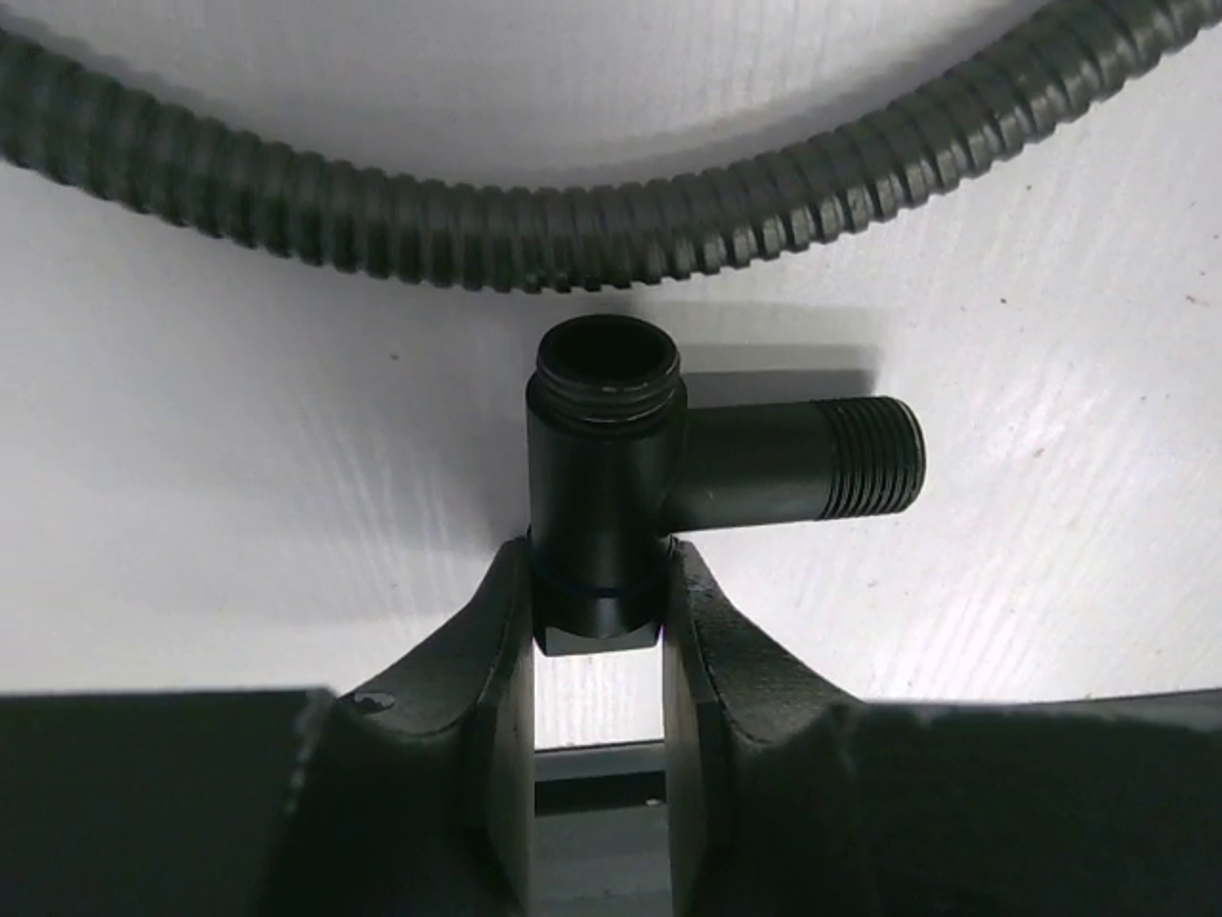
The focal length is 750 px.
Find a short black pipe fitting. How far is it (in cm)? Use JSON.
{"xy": [631, 467], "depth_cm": 10.2}
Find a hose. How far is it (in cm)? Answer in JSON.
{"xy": [86, 132], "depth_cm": 7.9}
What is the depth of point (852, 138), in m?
0.090
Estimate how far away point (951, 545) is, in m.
0.156
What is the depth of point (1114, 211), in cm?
10.7
